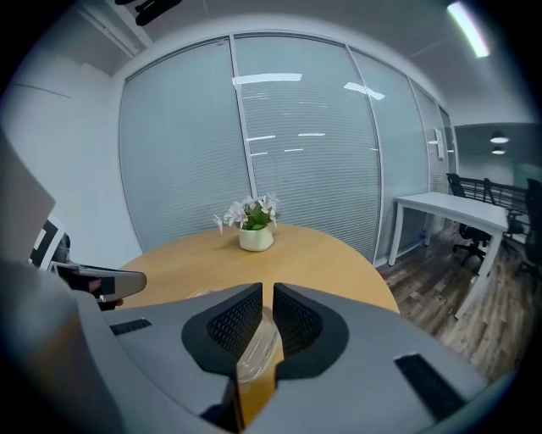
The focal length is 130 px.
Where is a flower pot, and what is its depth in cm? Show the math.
Pixel: (258, 240)
Edges: (240, 241), (273, 238)
Apparent span = sqrt((273 - 240)**2 + (241 - 238)**2) = 33 px
Physical span ~ 11.8 cm
Distance = focal length * physical span / apparent span = 130 * 11.8 / 33 = 46.5 cm
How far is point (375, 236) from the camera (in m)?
1.017
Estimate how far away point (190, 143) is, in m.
0.683
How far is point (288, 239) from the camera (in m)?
0.499
